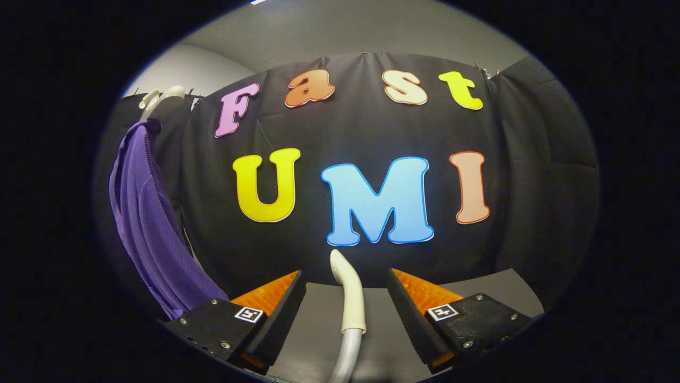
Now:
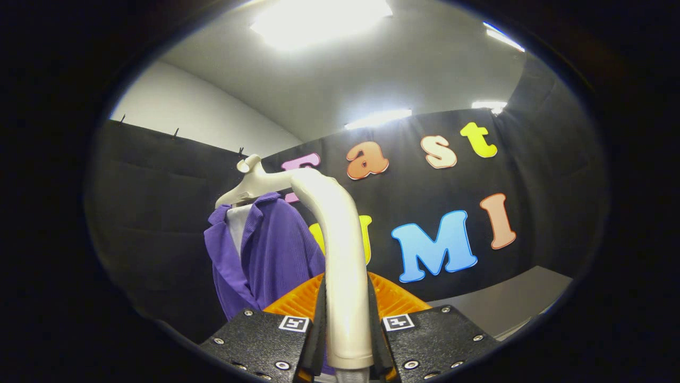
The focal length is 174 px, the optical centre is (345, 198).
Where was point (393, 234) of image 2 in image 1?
[323, 175]
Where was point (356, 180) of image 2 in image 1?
[292, 108]
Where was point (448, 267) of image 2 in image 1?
[392, 235]
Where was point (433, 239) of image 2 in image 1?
[376, 190]
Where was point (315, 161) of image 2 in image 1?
[254, 91]
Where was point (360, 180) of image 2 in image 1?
[297, 108]
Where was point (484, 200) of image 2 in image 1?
[456, 154]
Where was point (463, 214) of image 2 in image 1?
[423, 163]
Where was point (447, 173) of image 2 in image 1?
[411, 111]
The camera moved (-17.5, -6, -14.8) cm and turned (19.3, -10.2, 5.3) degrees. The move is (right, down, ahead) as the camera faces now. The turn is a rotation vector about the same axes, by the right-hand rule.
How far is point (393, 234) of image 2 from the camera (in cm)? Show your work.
In image 1: (323, 175)
Lens distortion: too large to triangulate
Depth ≈ 71.3 cm
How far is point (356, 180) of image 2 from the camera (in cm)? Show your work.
In image 1: (292, 108)
Lens distortion: too large to triangulate
Depth ≈ 86.6 cm
